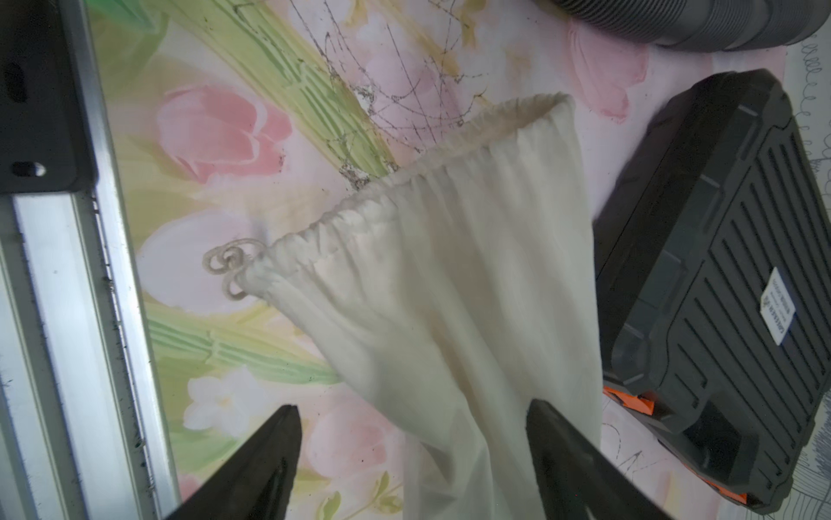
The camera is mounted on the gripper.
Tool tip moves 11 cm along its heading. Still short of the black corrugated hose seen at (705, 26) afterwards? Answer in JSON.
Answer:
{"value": true}
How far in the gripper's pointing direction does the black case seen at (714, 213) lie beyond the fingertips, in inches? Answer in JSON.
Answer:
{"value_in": 5.8}
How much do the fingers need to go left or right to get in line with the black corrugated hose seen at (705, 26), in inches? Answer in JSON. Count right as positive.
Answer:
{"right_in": 10.1}
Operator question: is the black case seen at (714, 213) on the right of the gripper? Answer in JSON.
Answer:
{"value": true}
